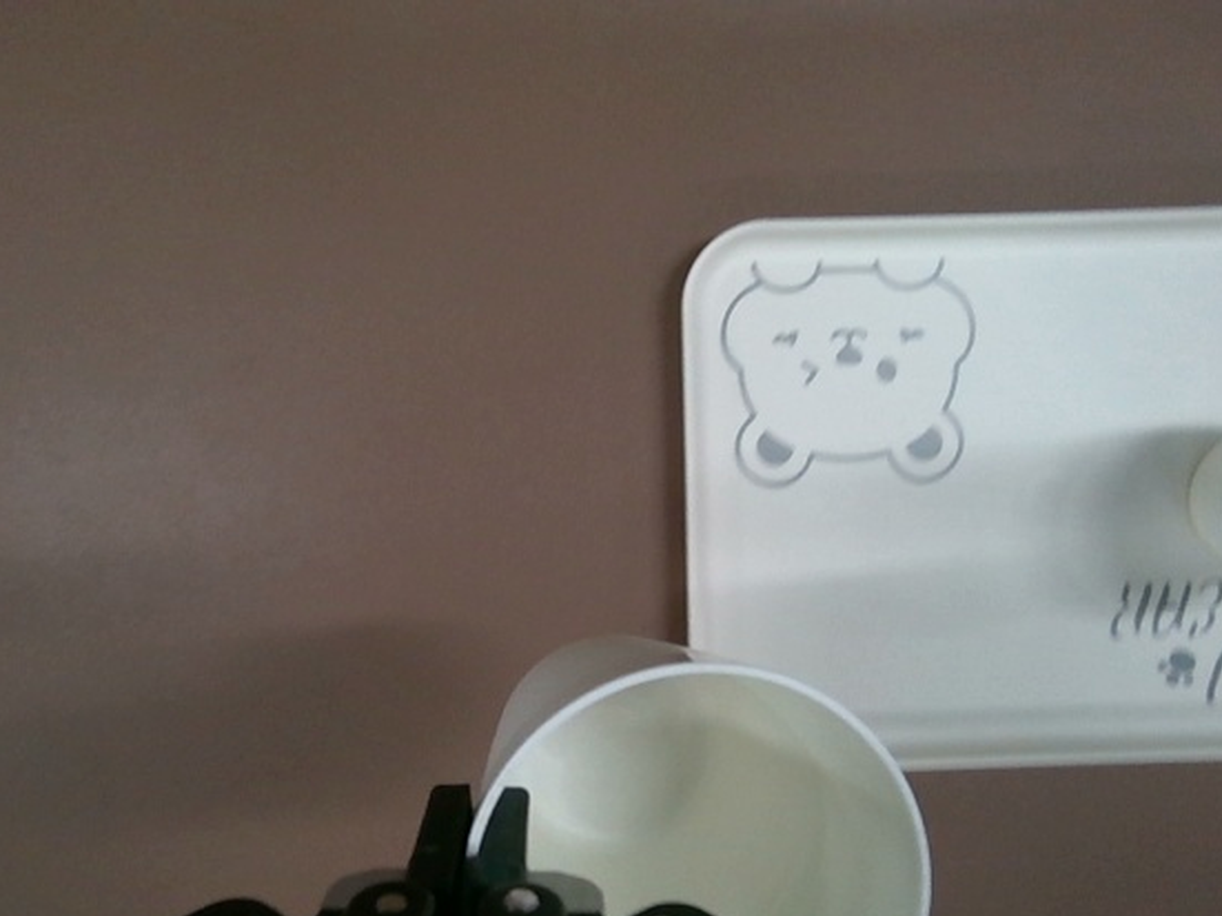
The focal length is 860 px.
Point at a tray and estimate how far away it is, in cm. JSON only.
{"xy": [954, 415], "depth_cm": 35.0}
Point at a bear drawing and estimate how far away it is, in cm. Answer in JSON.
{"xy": [846, 355], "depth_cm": 34.8}
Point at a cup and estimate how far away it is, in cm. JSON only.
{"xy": [693, 777], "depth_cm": 21.6}
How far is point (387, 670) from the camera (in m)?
0.358
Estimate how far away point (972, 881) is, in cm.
36.4
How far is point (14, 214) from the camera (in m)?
0.347
